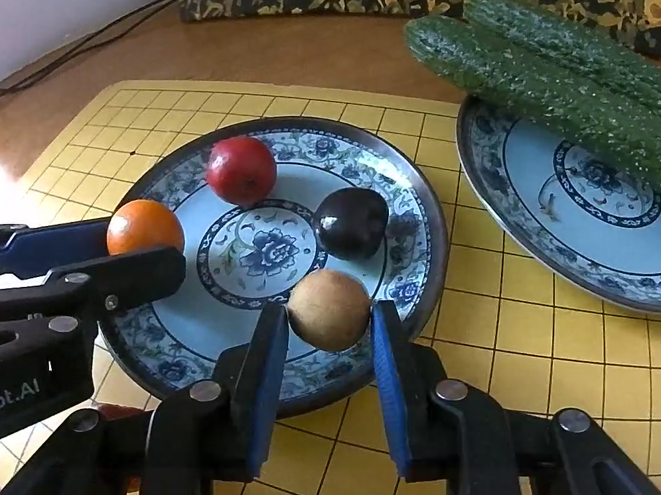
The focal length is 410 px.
Input: Which direction, right or left, would a robot push the red apple to get it to the dark plum? Format: JSON
Output: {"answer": "right"}
Input: Should the dark plum go down or up in the frame in order to reach the tan round fruit at (330, 309)? Format: JSON
Output: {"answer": "down"}
Input: To get to the red apple, what vertical direction in the photo does the tan round fruit at (330, 309) need to move in? Format: JSON
Output: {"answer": "up"}
Input: Is the red apple narrow enough to fit in the gripper, which opens to 1.8cm? Format: JSON
Output: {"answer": false}
Input: Camera-relative depth: does the red apple move closer or farther to get to the tan round fruit at (330, 309)? Format: JSON
Output: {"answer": "closer"}
